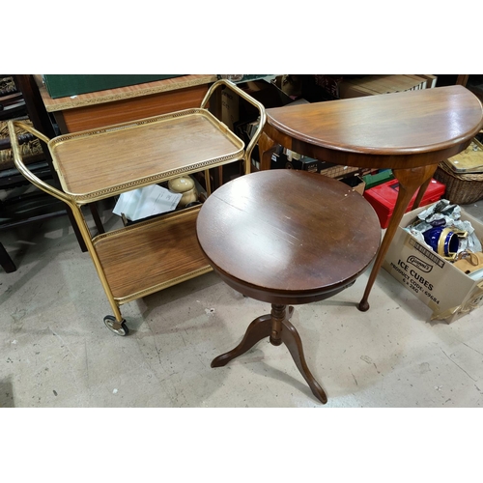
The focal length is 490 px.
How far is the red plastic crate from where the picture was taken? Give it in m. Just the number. 2.15
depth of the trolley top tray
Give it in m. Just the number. 1.57
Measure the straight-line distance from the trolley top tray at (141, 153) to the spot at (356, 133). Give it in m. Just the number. 0.68
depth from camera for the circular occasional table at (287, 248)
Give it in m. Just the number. 1.26
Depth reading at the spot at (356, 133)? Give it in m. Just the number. 1.46
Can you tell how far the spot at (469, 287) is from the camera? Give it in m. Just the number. 1.64
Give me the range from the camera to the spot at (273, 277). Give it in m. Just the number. 1.20
